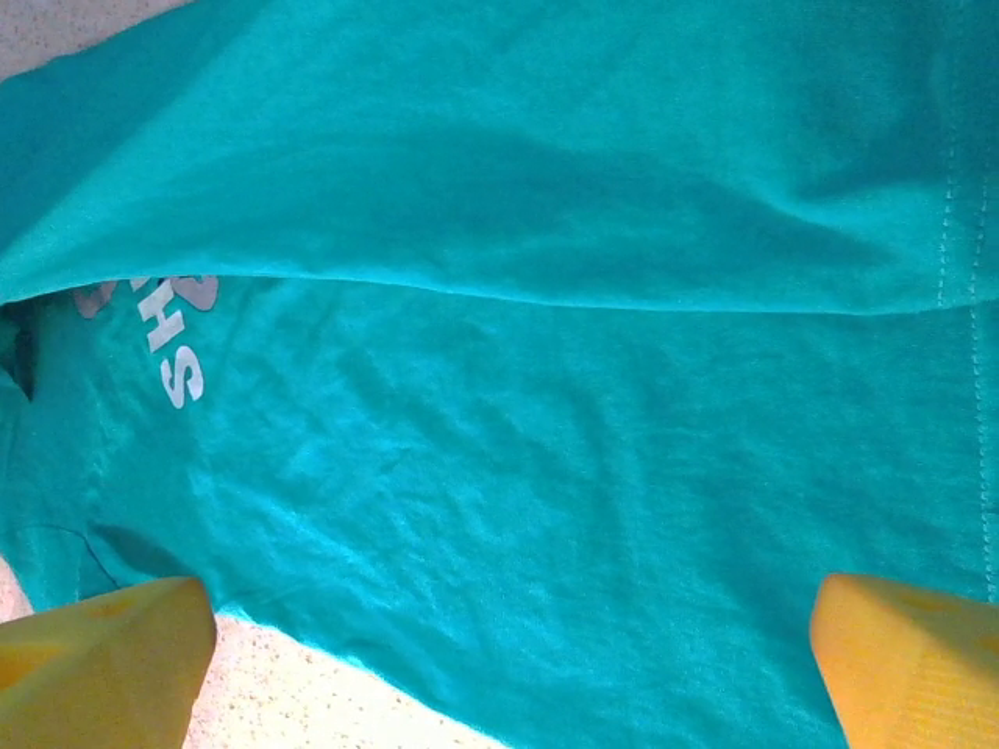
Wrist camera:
How much space is there between your fingertips and the cloth near <547, 392> in cm? A rough figure will do. Format: JSON
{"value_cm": 11}
